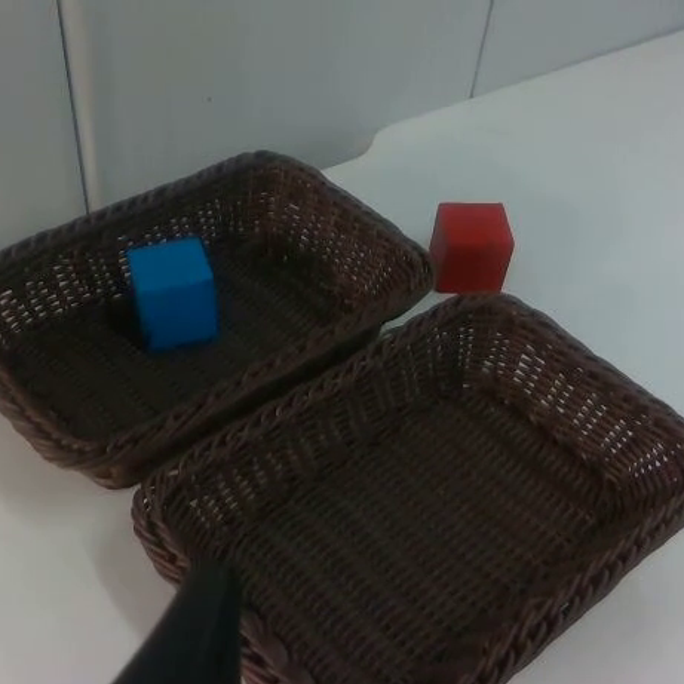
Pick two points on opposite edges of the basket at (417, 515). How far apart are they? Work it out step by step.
Real span ≈ 19.2 cm
Opposite edges: (326, 372), (544, 647)
Apparent span = √((544 - 326)² + (647 - 372)²) = 351 px
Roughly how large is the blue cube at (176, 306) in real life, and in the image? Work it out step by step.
Real span ≈ 6.8 cm
Opposite edges: (165, 243), (184, 344)
Apparent span = √((184 - 165)² + (344 - 243)²) = 103 px
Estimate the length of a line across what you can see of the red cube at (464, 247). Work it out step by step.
Real span ≈ 6.0 cm
Opposite edges: (431, 247), (512, 247)
Apparent span = 512 - 431 = 81 px
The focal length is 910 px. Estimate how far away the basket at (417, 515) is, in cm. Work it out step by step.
Depth = focal length × real span / apparent span = 910 × 19.2 / 351 = 49.8 cm
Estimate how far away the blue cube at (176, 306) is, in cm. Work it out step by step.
Depth = focal length × real span / apparent span = 910 × 6.8 / 103 = 60.1 cm
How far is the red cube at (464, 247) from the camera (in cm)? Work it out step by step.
Depth = focal length × real span / apparent span = 910 × 6.0 / 81 = 67.4 cm
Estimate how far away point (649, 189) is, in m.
0.791
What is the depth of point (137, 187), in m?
0.734
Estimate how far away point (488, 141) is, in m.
0.833
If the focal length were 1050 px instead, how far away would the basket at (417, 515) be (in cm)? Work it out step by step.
Depth = focal length × real span / apparent span = 1050 × 19.2 / 351 = 57.4 cm
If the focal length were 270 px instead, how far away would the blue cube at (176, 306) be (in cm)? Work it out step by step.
Depth = focal length × real span / apparent span = 270 × 6.8 / 103 = 17.8 cm
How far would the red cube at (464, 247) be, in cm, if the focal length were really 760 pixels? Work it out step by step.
Depth = focal length × real span / apparent span = 760 × 6.0 / 81 = 56.3 cm
